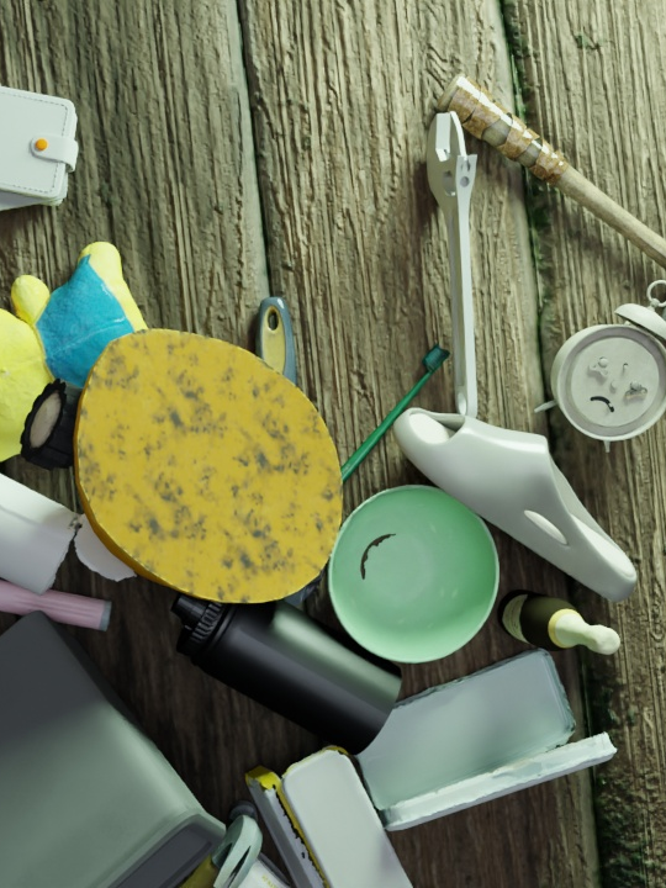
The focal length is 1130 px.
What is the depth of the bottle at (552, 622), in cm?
95.5
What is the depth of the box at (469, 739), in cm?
100.3
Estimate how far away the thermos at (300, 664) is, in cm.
96.5
